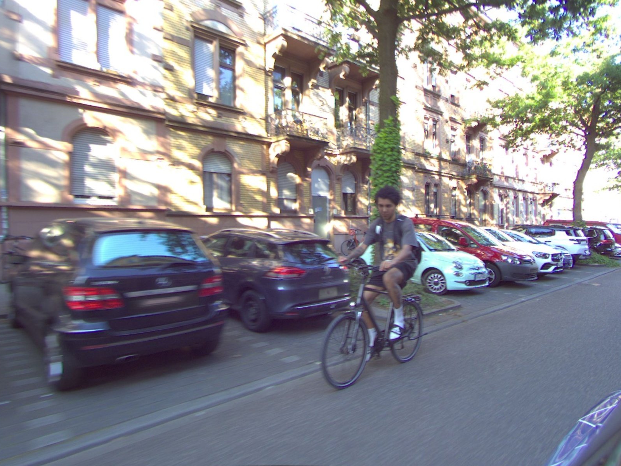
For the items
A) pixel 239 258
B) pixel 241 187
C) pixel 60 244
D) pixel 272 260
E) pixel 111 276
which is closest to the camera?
pixel 111 276

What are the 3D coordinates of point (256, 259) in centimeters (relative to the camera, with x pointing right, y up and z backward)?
(-84, -40, -584)

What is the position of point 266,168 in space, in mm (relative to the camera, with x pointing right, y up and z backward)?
(-1698, 2337, -14424)

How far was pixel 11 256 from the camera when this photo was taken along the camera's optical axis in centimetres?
491

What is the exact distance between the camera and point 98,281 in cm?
335

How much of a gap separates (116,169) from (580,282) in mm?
13762

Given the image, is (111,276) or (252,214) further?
(252,214)

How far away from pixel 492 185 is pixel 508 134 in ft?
29.7

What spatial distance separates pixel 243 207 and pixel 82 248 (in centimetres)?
1021

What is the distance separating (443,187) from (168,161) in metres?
17.2

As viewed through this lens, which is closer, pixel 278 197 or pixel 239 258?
pixel 239 258

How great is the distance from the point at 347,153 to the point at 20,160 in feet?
38.9

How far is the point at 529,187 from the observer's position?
34187 millimetres

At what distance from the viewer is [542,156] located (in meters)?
36.7

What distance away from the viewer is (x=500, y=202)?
2983 cm

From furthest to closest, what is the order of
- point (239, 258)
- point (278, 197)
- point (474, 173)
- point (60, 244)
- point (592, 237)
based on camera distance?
1. point (474, 173)
2. point (592, 237)
3. point (278, 197)
4. point (239, 258)
5. point (60, 244)

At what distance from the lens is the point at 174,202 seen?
1177 cm

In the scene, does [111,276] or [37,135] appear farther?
[37,135]

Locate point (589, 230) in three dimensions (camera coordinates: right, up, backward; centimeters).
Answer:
(1240, 10, -1824)

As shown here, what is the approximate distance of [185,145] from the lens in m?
12.0

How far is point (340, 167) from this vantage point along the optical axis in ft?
56.4

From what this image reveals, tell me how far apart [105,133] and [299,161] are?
7.40 m

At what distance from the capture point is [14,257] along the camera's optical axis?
4.94 metres
